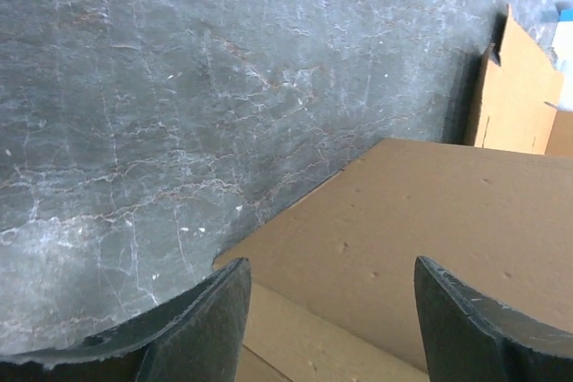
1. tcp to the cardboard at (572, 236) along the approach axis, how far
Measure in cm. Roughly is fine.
3 cm
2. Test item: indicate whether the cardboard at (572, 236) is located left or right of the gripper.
right
